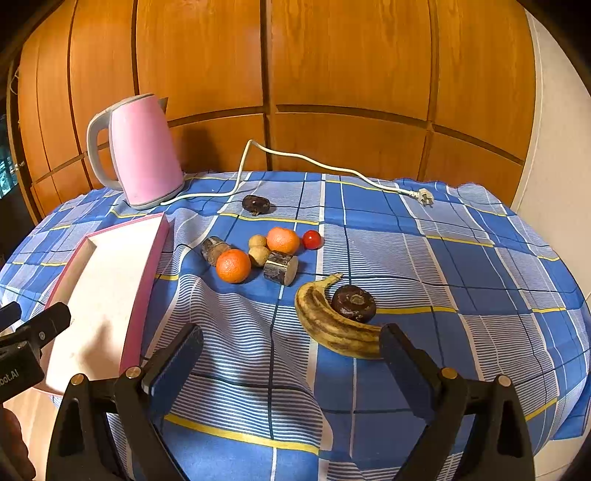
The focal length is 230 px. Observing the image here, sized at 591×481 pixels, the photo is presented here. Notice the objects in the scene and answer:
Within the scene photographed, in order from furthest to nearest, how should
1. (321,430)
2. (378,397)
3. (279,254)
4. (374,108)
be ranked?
(374,108)
(279,254)
(378,397)
(321,430)

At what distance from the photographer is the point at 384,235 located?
1.060ft

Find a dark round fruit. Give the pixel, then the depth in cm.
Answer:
[354, 303], 20.7 cm

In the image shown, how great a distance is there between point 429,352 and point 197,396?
0.215 metres

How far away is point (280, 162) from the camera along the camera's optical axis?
0.527 metres

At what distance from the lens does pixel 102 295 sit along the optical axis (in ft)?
0.739

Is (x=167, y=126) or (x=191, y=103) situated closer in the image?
(x=167, y=126)

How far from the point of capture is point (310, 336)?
19.5 cm

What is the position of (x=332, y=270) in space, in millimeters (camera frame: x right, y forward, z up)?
(51, 273, -15)

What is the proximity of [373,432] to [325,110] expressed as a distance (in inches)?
21.81

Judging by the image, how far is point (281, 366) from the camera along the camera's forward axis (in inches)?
6.03

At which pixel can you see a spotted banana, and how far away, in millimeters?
[332,326], 183 millimeters

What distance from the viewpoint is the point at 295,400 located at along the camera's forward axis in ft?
0.437

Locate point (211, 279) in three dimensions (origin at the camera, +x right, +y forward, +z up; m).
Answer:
(-0.093, 0.251, -0.025)

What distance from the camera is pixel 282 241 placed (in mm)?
271

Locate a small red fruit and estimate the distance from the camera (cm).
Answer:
(312, 239), 29.4 cm

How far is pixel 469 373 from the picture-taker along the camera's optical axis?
0.150m

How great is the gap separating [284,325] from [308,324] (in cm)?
3.0

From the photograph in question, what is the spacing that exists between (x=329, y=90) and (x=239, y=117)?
0.218 m

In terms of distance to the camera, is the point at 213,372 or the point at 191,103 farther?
the point at 191,103
